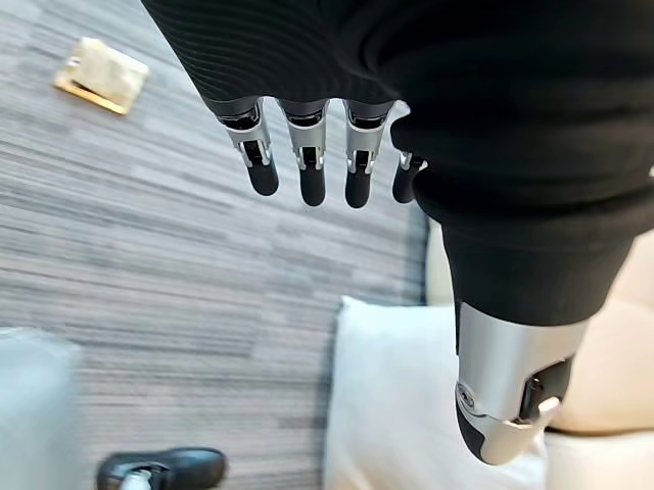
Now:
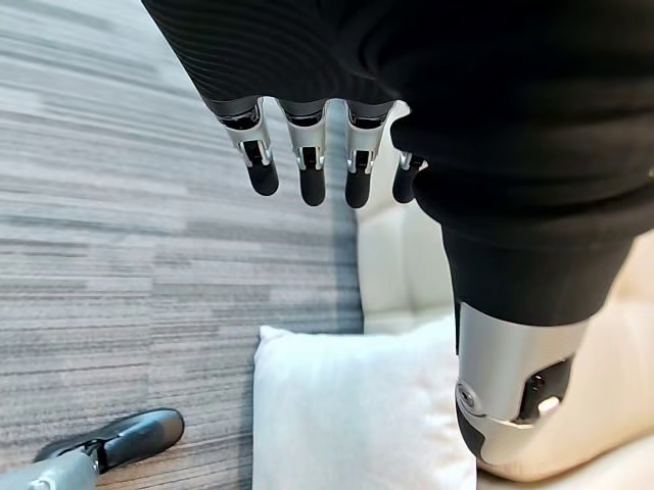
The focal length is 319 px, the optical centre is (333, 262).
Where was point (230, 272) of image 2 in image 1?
[326, 248]
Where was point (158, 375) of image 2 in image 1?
[267, 318]
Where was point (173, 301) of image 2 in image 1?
[283, 262]
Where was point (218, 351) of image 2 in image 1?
[311, 309]
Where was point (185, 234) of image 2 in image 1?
[297, 211]
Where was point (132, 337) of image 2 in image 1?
[252, 284]
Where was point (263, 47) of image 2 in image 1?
on the gripper
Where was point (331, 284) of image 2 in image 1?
[401, 274]
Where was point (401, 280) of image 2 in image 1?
hidden
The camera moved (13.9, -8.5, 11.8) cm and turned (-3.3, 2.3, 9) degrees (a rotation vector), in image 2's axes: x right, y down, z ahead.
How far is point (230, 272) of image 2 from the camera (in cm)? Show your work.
In image 1: (326, 248)
Lens distortion: small
With the camera's turn undone = (326, 248) rotated by (3.3, -2.3, -9) degrees = (310, 232)
Shift in x = 310 - 230 = 80 px
Pixels from centre = 310 - 333 = -23 px
Depth = (focal length · move right - pixels from centre · move ahead) / shift = (319 · 13.9 - (-23) · 11.8) / 80 = (4434.1 - (-271.4)) / 80 = 4705.5 / 80 = 58.8 cm
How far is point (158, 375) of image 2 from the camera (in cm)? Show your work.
In image 1: (267, 318)
Lens distortion: small
With the camera's turn undone = (267, 318) rotated by (3.3, -2.3, -9) degrees = (262, 310)
Shift in x = 262 - 158 = 104 px
Pixels from centre = 262 - 333 = -71 px
Depth = (focal length · move right - pixels from centre · move ahead) / shift = (319 · 13.9 - (-71) · 11.8) / 104 = (4434.1 - (-837.8)) / 104 = 5271.9 / 104 = 50.7 cm
